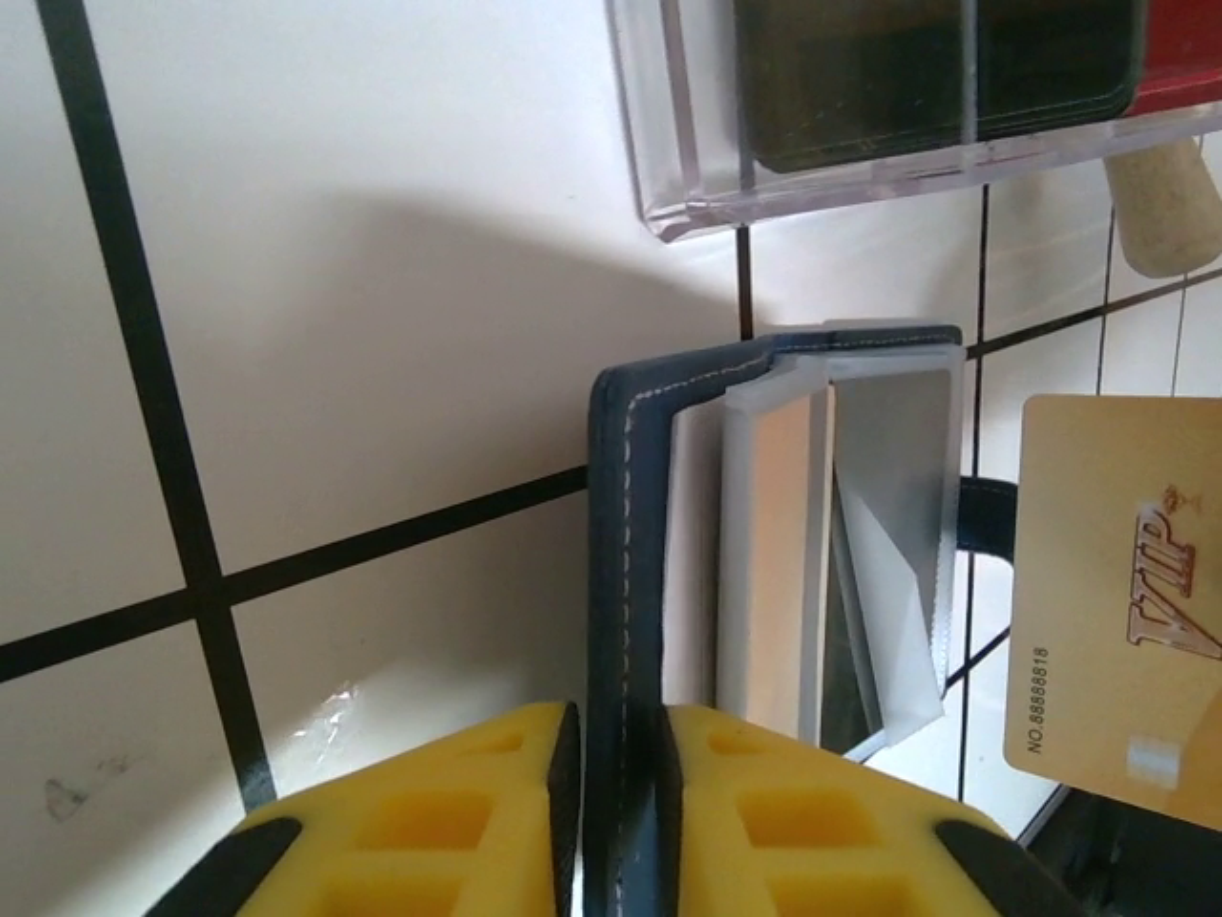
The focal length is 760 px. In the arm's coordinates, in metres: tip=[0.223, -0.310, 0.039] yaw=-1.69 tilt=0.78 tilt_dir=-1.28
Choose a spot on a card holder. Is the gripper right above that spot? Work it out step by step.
Card holder: at (638, 400)
Where the gripper would land: (618, 738)
Gap right in the picture ≈ 0.003 m
Gap up in the picture ≈ 0.042 m
Picture right, in the arm's axes = (cos(yaw), sin(yaw)) = (cos(-1.69), sin(-1.69)) = (-0.119, -0.993)
Picture up, in the arm's axes = (-sin(yaw), cos(yaw)) = (0.993, -0.119)
Move = gap right × picture right + gap up × picture up = 0.003 × (-0.119, -0.993) + 0.042 × (0.993, -0.119) = (0.041, -0.008) m
Goal = tip + move = (0.223, -0.310) + (0.041, -0.008) = (0.264, -0.318) m
Distance to move = √(0.041² + (-0.008)²) = 0.042 m
Lined up (within 0.02 m)? 0.042 ≥ 0.02, so no
